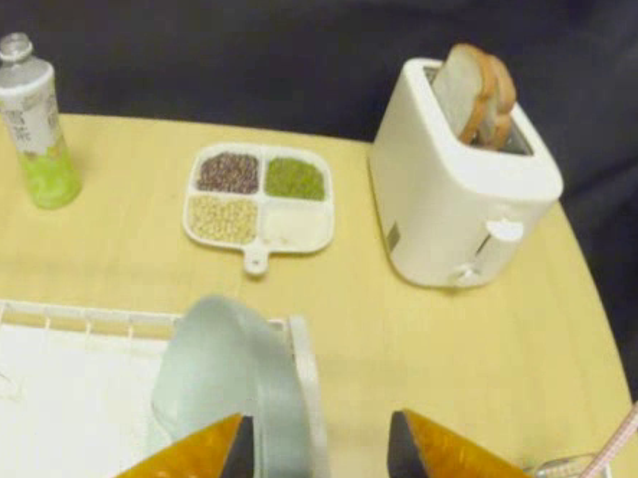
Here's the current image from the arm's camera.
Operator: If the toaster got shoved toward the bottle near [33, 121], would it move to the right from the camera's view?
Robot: No.
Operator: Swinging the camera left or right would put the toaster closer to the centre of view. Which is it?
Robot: Right.
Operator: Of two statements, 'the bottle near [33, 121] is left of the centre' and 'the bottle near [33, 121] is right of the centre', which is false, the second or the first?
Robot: The second.
